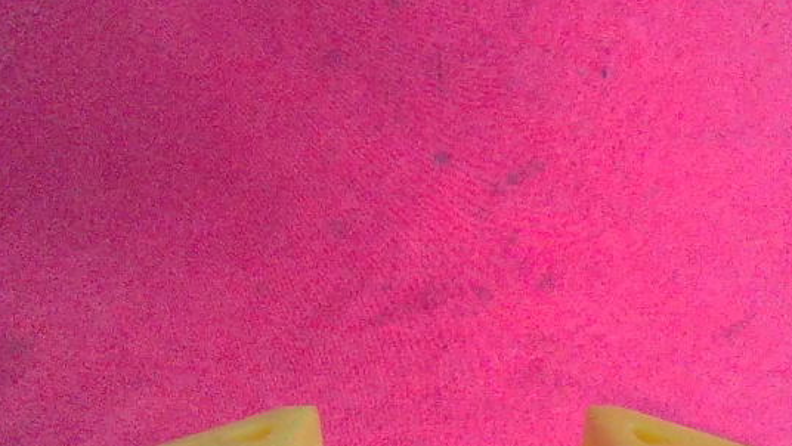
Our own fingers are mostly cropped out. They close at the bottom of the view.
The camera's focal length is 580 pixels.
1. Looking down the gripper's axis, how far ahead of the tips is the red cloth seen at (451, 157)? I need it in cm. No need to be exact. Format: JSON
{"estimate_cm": 7}
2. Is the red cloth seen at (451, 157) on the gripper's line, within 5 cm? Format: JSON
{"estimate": true}
